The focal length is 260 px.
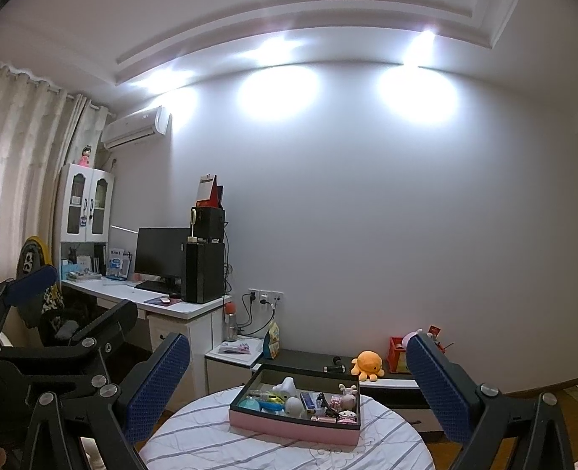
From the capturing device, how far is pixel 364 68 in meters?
1.621

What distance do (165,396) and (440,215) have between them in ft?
5.612

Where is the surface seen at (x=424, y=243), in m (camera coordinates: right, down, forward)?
(0.841, 0.039, 1.461)

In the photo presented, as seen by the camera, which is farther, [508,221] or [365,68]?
[365,68]

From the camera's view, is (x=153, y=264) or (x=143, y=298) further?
(x=153, y=264)

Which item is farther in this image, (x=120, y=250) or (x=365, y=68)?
(x=120, y=250)

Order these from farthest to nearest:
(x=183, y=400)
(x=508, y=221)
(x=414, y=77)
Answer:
(x=414, y=77) > (x=508, y=221) > (x=183, y=400)

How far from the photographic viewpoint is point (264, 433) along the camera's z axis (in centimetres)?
41.9

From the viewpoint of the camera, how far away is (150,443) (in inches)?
12.64

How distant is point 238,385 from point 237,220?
41.96 inches

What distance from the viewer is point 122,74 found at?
5.588 feet

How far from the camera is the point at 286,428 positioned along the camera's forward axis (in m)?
0.412

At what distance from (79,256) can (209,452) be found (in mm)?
2403

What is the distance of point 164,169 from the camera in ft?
6.450

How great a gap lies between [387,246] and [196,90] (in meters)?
2.033

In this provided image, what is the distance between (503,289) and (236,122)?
7.491 ft

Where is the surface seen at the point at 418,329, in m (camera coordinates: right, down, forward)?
(0.824, 0.583, 1.424)

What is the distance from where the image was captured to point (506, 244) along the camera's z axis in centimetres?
130.9

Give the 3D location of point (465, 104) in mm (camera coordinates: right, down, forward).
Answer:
(1296, -1018, 1423)

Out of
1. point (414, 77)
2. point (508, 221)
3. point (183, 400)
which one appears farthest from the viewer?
point (414, 77)

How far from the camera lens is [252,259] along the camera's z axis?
5.624 feet

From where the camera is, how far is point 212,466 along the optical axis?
30.0cm

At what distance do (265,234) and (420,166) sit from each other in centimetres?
112.3
